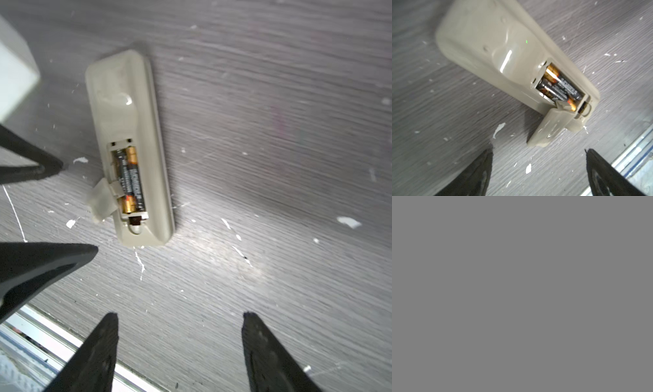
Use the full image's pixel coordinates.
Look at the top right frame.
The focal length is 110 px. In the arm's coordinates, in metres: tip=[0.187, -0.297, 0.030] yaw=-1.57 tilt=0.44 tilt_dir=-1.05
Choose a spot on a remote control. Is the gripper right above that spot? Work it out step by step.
Remote control: at (496, 50)
Where the gripper would land: (530, 143)
Gap right in the image: about -0.026 m
Gap up in the image: about 0.079 m
Image right, in the arm's axes = (cos(yaw), sin(yaw)) = (cos(-1.57), sin(-1.57)) = (0.001, -1.000)
Image up, in the arm's axes = (-sin(yaw), cos(yaw)) = (1.000, 0.001)
Move = gap right * image right + gap up * image up = -0.026 * (0.001, -1.000) + 0.079 * (1.000, 0.001) = (0.079, 0.026) m
New position = tip + move = (0.187, -0.297) + (0.079, 0.026) = (0.266, -0.271) m
Distance to move = sqrt(0.079^2 + 0.026^2) = 0.083 m
Lined up (within 0.02 m)? 0.083 >= 0.02, so no
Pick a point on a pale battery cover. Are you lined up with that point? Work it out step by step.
Pale battery cover: at (552, 127)
Where the gripper would land: (530, 143)
Gap right in the image: about 0.016 m
Gap up in the image: about 0.022 m
Image right, in the arm's axes = (cos(yaw), sin(yaw)) = (cos(-1.57), sin(-1.57)) = (0.001, -1.000)
Image up, in the arm's axes = (-sin(yaw), cos(yaw)) = (1.000, 0.001)
Move = gap right * image right + gap up * image up = 0.016 * (0.001, -1.000) + 0.022 * (1.000, 0.001) = (0.022, -0.016) m
New position = tip + move = (0.187, -0.297) + (0.022, -0.016) = (0.209, -0.313) m
Distance to move = sqrt(0.022^2 + (-0.016)^2) = 0.027 m
Lined up (within 0.02 m)? 0.027 >= 0.02, so no
